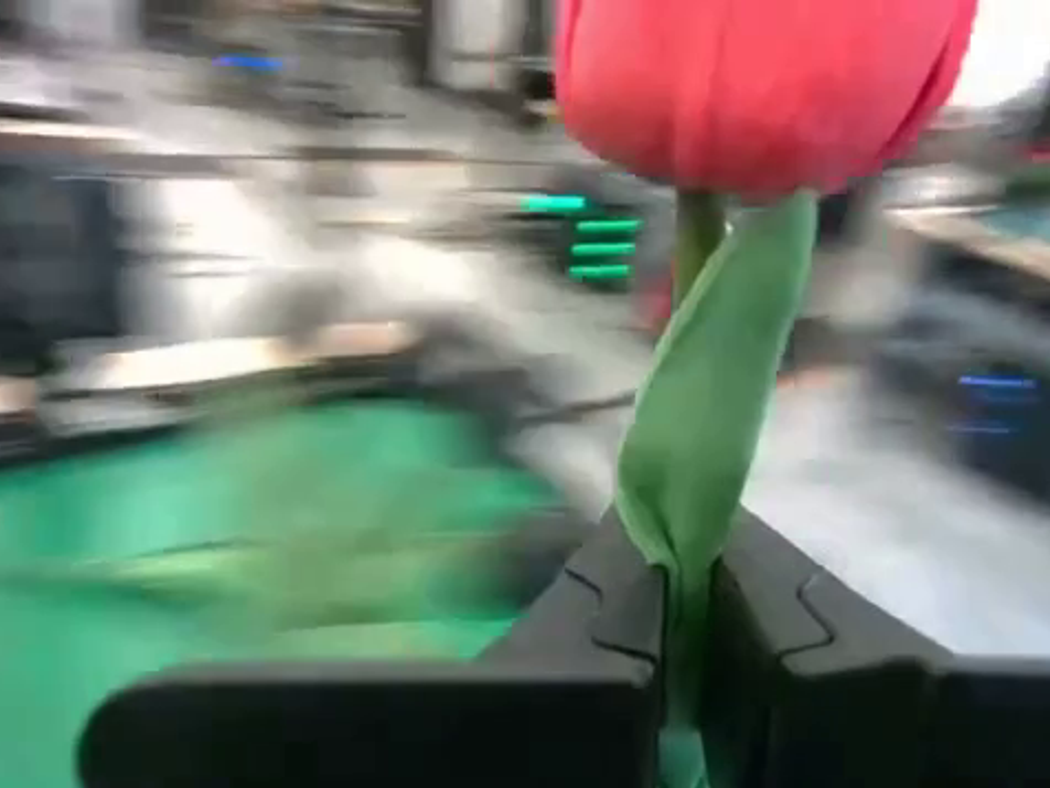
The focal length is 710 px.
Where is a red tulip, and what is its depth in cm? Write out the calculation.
Location: (755, 98)
Edges: (559, 98), (945, 98)
Apparent size = 945 - 559 = 386 px
Actual size: about 4.4 cm
Distance from the camera = focal length * actual size / apparent size = 710 * 4.4 / 386 = 8.1 cm
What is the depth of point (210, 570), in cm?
55.8
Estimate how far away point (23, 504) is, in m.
0.58
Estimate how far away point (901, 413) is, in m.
2.94
